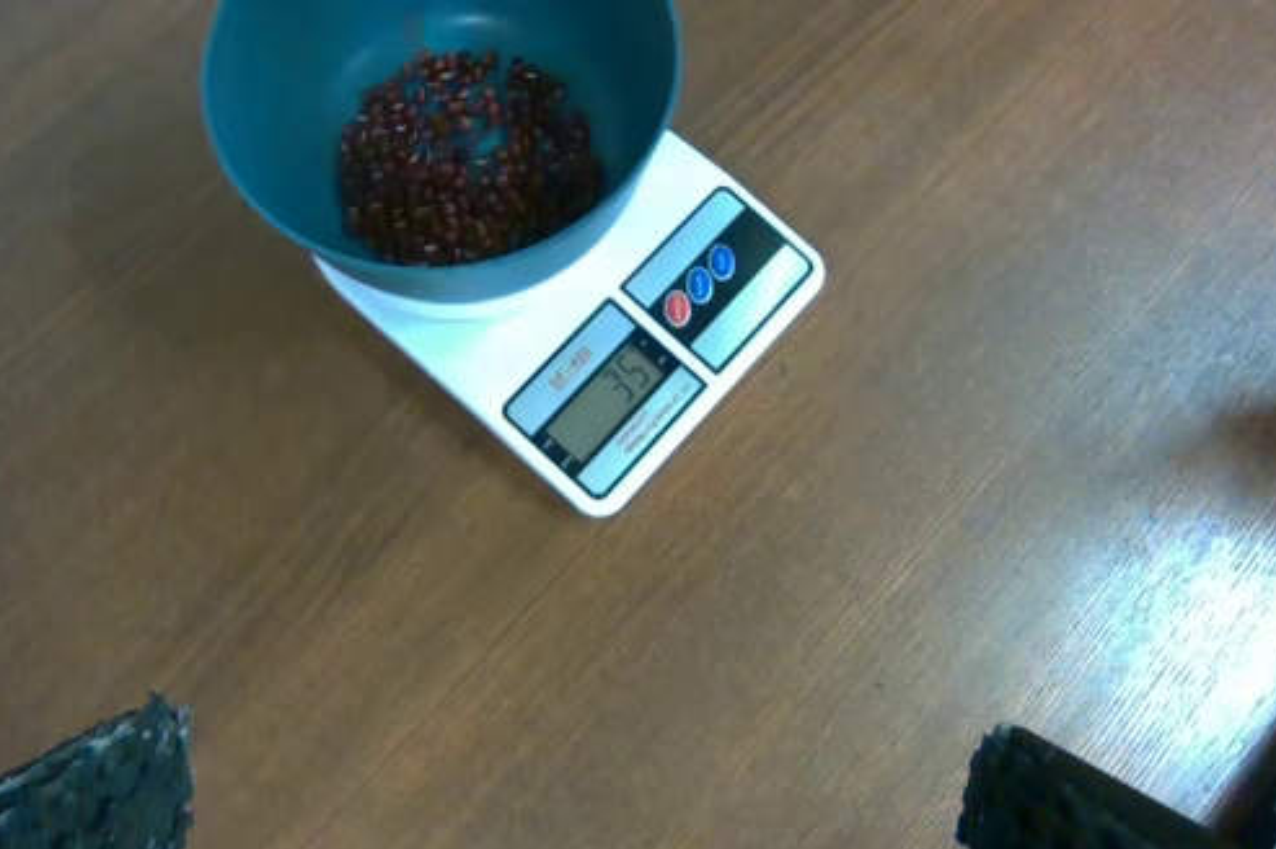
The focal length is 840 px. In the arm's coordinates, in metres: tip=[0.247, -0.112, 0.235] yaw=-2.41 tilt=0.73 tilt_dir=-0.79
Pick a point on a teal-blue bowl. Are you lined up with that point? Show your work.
Teal-blue bowl: pixel (298, 53)
Going straight down, the gripper lands at: (614, 722)
Offset right in the picture ≈ -0.123 m
Offset up in the picture ≈ 0.255 m
Picture right, in the arm's axes = (cos(yaw), sin(yaw)) = (cos(-2.41), sin(-2.41)) = (-0.744, -0.668)
Picture up, in the arm's axes = (-sin(yaw), cos(yaw)) = (0.668, -0.744)
Move = offset right · picture right + offset up · picture up = -0.123 · (-0.744, -0.668) + 0.255 · (0.668, -0.744) = (0.262, -0.108) m
Goal = tip + move = (0.247, -0.112) + (0.262, -0.108) = (0.509, -0.220) m
Length of the move = √(0.262² + (-0.108)²) = 0.283 m
Lined up (within 0.02 m)? 0.283 ≥ 0.02, so no
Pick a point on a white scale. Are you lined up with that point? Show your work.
White scale: pixel (586, 363)
Going straight down, the gripper lands at: (614, 722)
Offset right in the picture ≈ -0.011 m
Offset up in the picture ≈ 0.143 m
Picture right, in the arm's axes = (cos(yaw), sin(yaw)) = (cos(-2.41), sin(-2.41)) = (-0.744, -0.668)
Picture up, in the arm's axes = (-sin(yaw), cos(yaw)) = (0.668, -0.744)
Move = offset right · picture right + offset up · picture up = -0.011 · (-0.744, -0.668) + 0.143 · (0.668, -0.744) = (0.104, -0.099) m
Goal = tip + move = (0.247, -0.112) + (0.104, -0.099) = (0.351, -0.211) m
Length of the move = √(0.104² + (-0.099)²) = 0.144 m
Lined up (within 0.02 m)? 0.144 ≥ 0.02, so no
